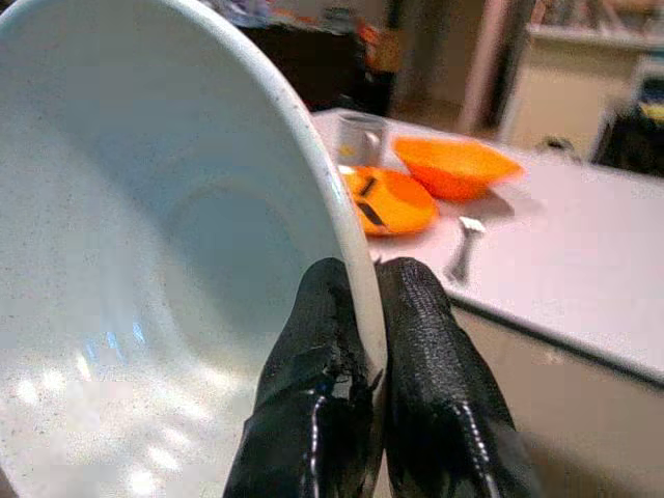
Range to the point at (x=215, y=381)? 14 centimetres.
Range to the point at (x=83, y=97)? 12 centimetres.
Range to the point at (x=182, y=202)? 13 centimetres.
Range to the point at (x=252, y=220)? 12 centimetres.
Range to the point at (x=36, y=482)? 13 centimetres.
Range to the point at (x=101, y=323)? 14 centimetres.
